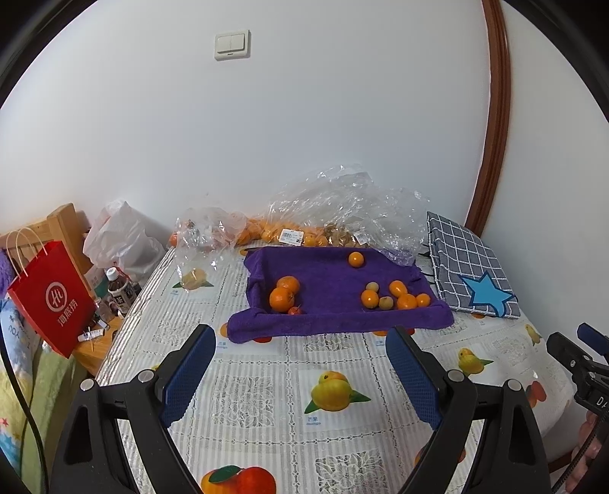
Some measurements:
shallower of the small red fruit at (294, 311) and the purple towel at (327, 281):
small red fruit
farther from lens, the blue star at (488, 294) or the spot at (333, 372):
blue star at (488, 294)
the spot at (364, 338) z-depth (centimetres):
36
